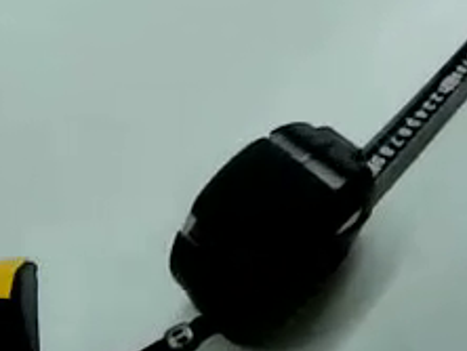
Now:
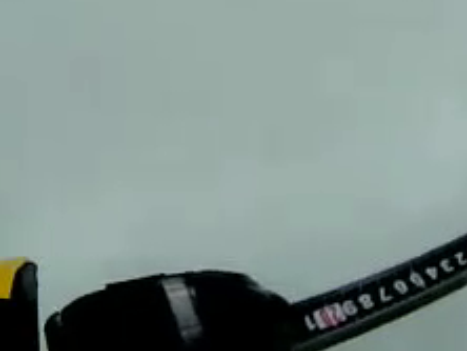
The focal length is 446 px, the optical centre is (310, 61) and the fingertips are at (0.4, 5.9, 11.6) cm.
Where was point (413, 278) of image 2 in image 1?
[410, 122]
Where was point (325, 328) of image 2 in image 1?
[370, 182]
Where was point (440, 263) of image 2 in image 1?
[423, 105]
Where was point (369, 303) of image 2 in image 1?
[390, 152]
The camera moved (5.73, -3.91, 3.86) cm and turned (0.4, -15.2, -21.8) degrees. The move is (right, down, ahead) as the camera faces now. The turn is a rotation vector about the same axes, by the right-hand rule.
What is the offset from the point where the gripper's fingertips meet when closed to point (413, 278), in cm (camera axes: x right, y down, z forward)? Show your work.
In image 1: (410, 122)
Lens distortion: too large to triangulate
Depth by eye: about 20.4 cm
Right of the camera: about 5.3 cm
Down from the camera: about 11.1 cm
From the fingertips = (right, down, depth) - fingertips = (5.3, 11.1, 20.4) - (0.4, 5.9, 11.6) = (4.9, 5.2, 8.8) cm
Between the fingers? no
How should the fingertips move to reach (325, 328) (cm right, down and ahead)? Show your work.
In image 1: (370, 182)
Lens distortion: noticeable, but triangulation still works here
With the camera's turn undone = (370, 182) rotated by (-0.4, 15.2, 21.8) degrees = (440, 230)
Shift in x = 440 - 325 = 115 px
Pixels from centre = 440 - 310 = 130 px
Depth = (focal length * move right - pixels from centre * move ahead) / shift = (446 * 5.73 - 130 * 3.86) / 115 = (2555.58 - 501.8) / 115 = 2053.78 / 115 = 17.9 cm
Right of the camera: about 0.7 cm
Down from the camera: about 12.3 cm
From the fingertips = (right, down, depth) - fingertips = (0.7, 12.3, 17.9) - (0.4, 5.9, 11.6) = (0.3, 6.4, 6.3) cm
Between the fingers? no
